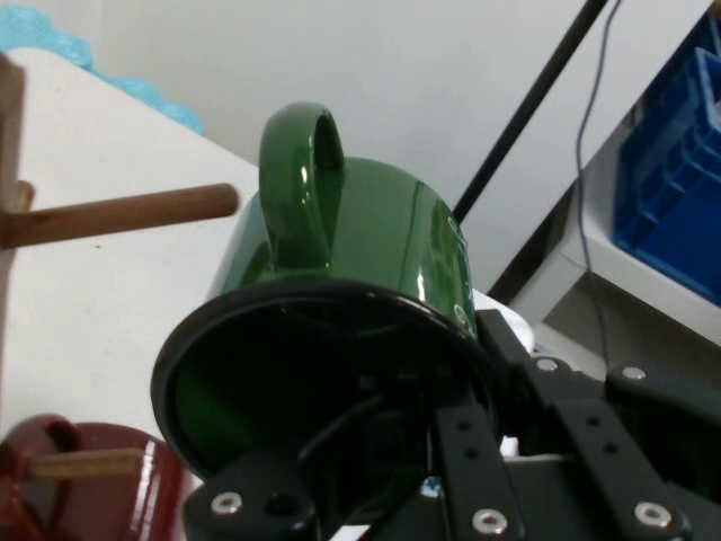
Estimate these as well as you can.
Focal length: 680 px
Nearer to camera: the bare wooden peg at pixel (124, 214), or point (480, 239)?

The bare wooden peg at pixel (124, 214)

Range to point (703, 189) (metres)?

Around 1.04 m

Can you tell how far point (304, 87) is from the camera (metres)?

Around 1.16 m

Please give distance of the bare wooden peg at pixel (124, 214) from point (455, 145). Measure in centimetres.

Around 103 cm

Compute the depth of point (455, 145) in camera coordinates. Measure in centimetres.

Around 117 cm

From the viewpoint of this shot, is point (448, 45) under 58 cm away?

No

